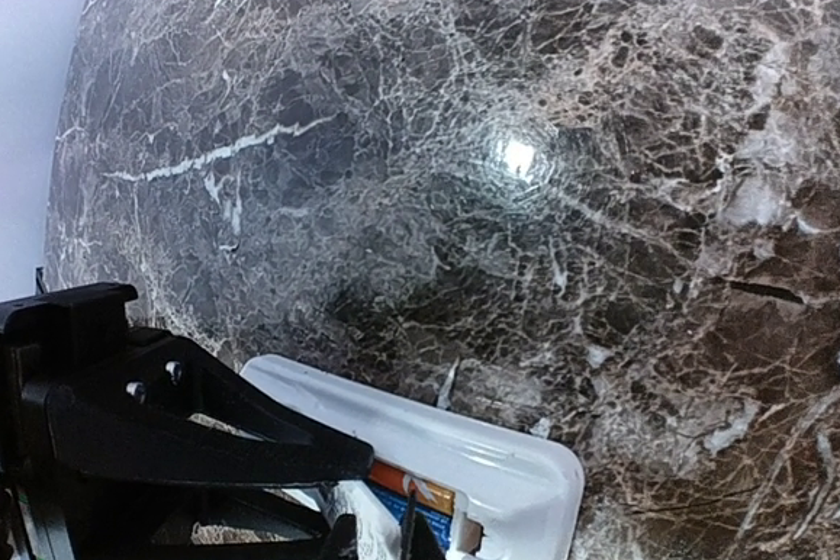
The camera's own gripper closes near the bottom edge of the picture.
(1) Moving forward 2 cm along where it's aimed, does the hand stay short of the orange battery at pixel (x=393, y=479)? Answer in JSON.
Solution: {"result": true}
